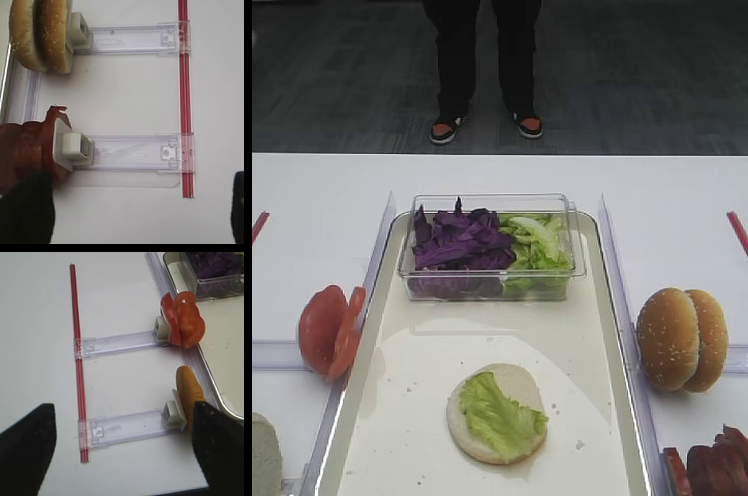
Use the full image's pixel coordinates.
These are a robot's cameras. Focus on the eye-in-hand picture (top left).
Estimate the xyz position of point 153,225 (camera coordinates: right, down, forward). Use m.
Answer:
(0.029, 0.094, 0.306)

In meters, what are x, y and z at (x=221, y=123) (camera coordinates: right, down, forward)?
(0.099, 0.001, 0.324)

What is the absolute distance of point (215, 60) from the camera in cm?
34.5

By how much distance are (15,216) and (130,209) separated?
0.231 m

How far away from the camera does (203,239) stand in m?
0.297

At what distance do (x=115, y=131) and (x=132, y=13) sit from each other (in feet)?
0.461

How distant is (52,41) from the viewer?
11.75 inches

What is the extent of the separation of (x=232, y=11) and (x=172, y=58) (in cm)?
8.7

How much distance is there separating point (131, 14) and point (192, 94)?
120 millimetres

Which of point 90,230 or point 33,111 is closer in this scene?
point 90,230

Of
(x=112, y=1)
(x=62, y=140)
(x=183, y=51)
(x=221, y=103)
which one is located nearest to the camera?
(x=62, y=140)

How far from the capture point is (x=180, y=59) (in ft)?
1.152

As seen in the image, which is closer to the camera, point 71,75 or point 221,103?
point 221,103

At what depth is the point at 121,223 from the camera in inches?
12.24

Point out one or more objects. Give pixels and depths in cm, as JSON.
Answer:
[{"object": "meat patties", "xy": [15, 155], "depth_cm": 28.7}]

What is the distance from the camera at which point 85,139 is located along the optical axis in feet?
1.023

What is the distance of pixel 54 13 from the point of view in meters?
0.295

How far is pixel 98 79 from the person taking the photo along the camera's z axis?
0.358 m
